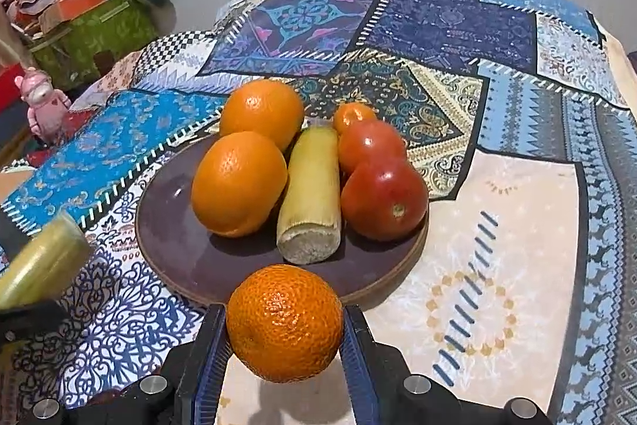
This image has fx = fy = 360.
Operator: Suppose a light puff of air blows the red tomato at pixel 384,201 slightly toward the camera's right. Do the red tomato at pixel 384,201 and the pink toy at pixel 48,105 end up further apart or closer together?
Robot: Further apart
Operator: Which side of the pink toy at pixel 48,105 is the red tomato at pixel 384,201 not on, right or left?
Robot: Left
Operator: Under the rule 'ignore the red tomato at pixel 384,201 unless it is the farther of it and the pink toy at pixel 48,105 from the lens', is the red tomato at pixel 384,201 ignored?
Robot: Yes
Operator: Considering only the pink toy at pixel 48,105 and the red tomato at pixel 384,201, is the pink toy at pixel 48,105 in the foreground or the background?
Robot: The background
